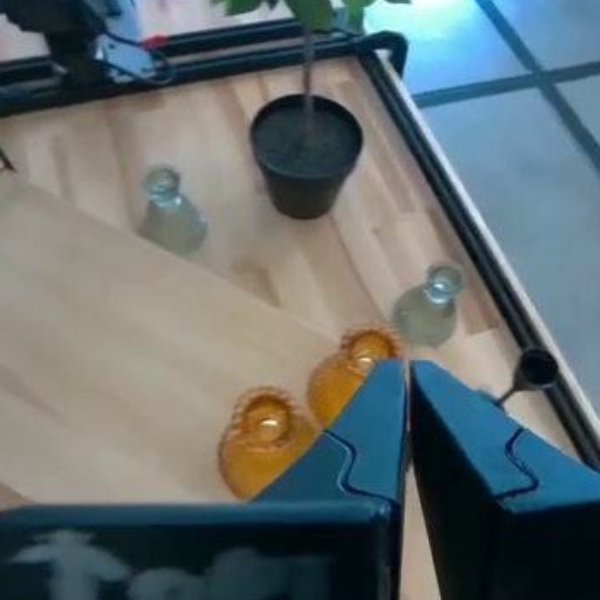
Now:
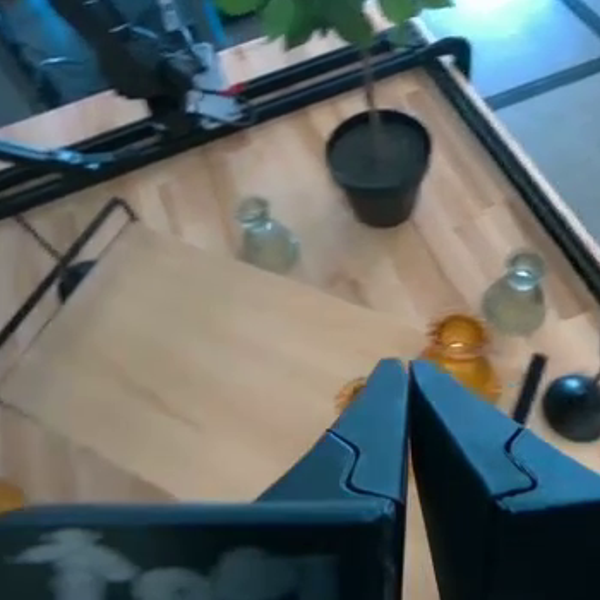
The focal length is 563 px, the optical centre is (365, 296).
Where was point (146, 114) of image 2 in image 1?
[43, 51]
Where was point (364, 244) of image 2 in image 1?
[277, 233]
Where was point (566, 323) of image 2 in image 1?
[473, 338]
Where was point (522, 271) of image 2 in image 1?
[439, 284]
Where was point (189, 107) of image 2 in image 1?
[98, 53]
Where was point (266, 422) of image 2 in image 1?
[158, 424]
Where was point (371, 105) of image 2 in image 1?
[306, 89]
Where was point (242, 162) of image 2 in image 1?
[152, 125]
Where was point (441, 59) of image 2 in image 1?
[377, 52]
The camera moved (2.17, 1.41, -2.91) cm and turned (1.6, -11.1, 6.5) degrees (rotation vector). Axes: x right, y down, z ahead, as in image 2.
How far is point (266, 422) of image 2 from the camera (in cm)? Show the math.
Same point in image 1: (158, 424)
Lens distortion: small
Corrected for the turn = (158, 424) rotated by (-1.6, 11.1, -6.5) degrees = (289, 450)
Parallax in y = 450 - 422 = 28 px
Pixels from centre = 450 - 296 = 154 px
Depth = (focal length × move down - pixels from centre × move ahead) / parallax = (563 × 1.41 - 154 × (-2.91)) / 28 = (793.83 - (-448.14)) / 28 = 1241.97 / 28 = 44.4 cm
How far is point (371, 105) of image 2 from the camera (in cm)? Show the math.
Same point in image 1: (306, 89)
Lens distortion: small
Corrected for the turn = (306, 89) rotated by (-1.6, 11.1, -6.5) degrees = (393, 109)
Parallax in x = 393 - 371 = 22 px
Pixels from centre = 393 - 365 = 28 px
Depth = (focal length × move right - pixels from centre × move ahead) / parallax = (563 × 2.17 - 28 × (-2.91)) / 22 = (1221.71 - (-81.48)) / 22 = 1303.19 / 22 = 59.2 cm
